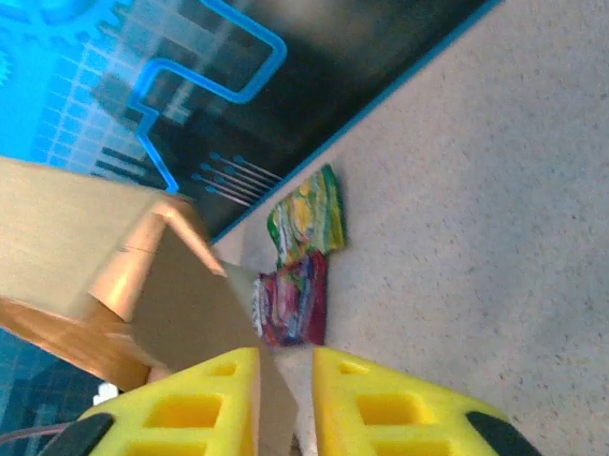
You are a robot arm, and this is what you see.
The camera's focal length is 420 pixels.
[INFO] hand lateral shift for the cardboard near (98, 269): 6.0 cm left
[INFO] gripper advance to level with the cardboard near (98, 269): 4.5 cm
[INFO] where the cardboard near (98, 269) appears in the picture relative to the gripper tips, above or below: above
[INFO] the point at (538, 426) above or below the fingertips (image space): below
